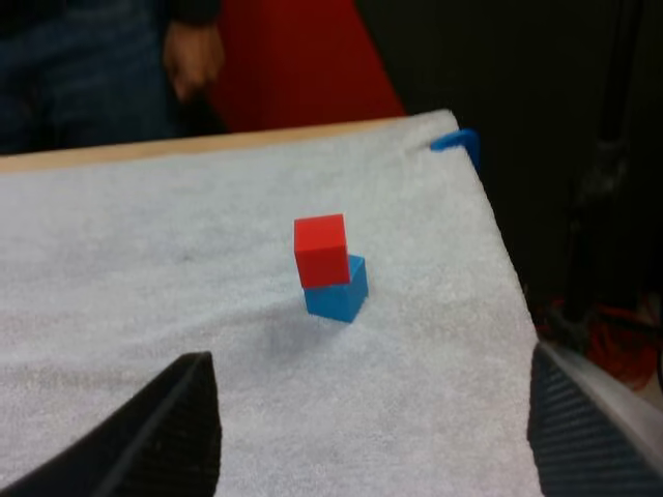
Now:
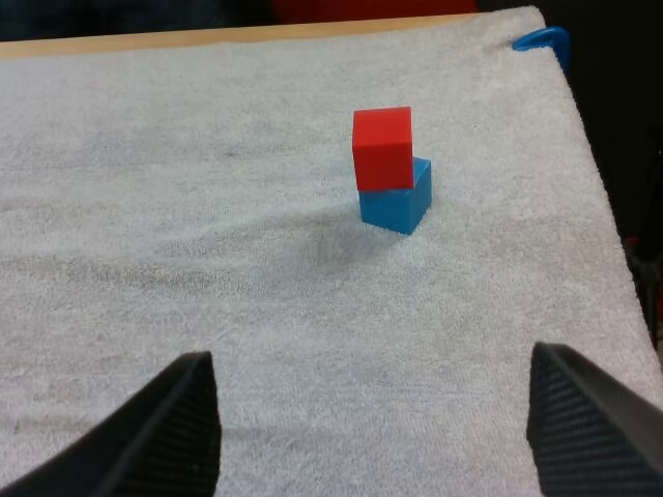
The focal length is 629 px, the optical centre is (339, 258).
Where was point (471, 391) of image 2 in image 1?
[412, 462]
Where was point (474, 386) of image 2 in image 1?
[414, 457]
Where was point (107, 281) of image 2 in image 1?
[76, 386]
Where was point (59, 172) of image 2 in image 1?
[25, 285]
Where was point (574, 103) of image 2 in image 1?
[485, 194]
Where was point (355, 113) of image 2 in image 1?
[295, 221]
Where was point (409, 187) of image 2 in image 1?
[346, 283]
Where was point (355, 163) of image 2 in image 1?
[298, 265]
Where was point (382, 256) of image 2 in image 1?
[328, 344]
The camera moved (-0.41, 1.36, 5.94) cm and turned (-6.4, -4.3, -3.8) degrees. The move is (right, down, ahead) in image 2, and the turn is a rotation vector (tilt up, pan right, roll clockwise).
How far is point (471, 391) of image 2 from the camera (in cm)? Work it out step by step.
In image 1: (412, 462)
Lens distortion: small
Corrected for the turn = (412, 462) rotated by (6.4, 4.3, 3.8) degrees = (446, 394)
Disparity in x = 446 - 471 = -25 px
Pixels from centre = 446 - 339 = 107 px
Depth = (focal length * move right - pixels from centre * move ahead) / disparity = (629 * (-0.41) - 107 * 5.94) / (-25) = (-257.89 - 635.58) / (-25) = -893.47 / (-25) = 35.7 cm
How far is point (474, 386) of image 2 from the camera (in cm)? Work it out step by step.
In image 1: (414, 457)
Lens distortion: small
Corrected for the turn = (414, 457) rotated by (6.4, 4.3, 3.8) degrees = (449, 390)
Disparity in x = 449 - 474 = -25 px
Pixels from centre = 449 - 339 = 110 px
Depth = (focal length * move right - pixels from centre * move ahead) / disparity = (629 * (-0.41) - 110 * 5.94) / (-25) = (-257.89 - 653.4) / (-25) = -911.29 / (-25) = 36.5 cm
